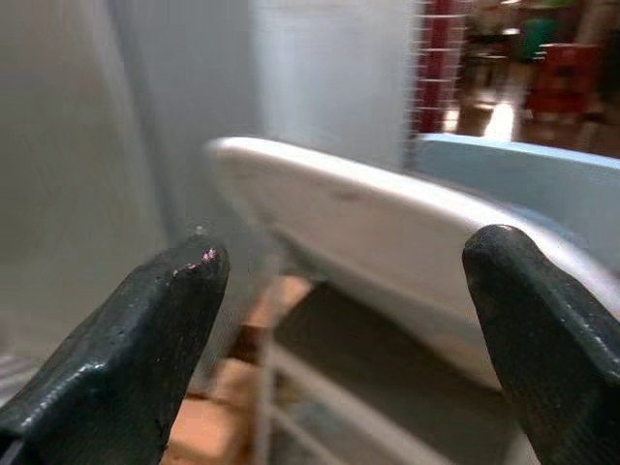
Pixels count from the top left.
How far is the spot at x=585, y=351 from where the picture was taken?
6.2 cm
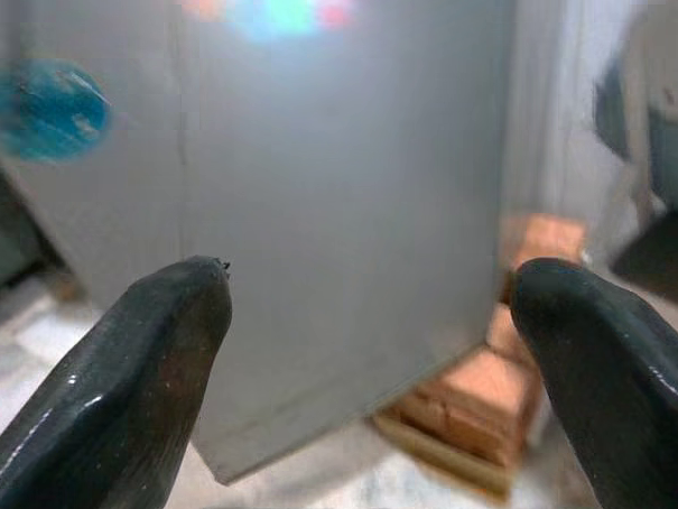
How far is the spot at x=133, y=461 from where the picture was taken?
6.4 cm
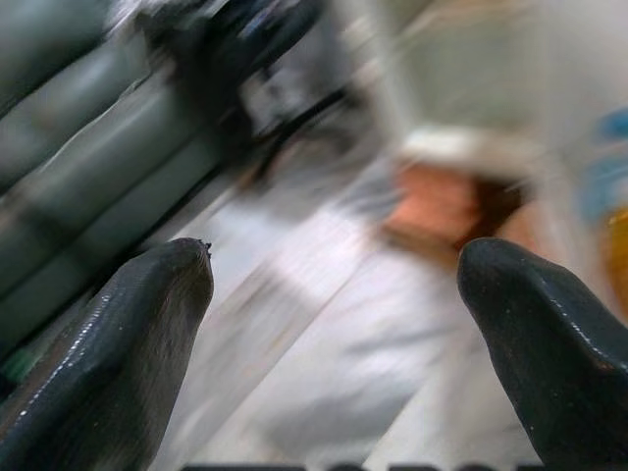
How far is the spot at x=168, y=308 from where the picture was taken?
7.2 cm
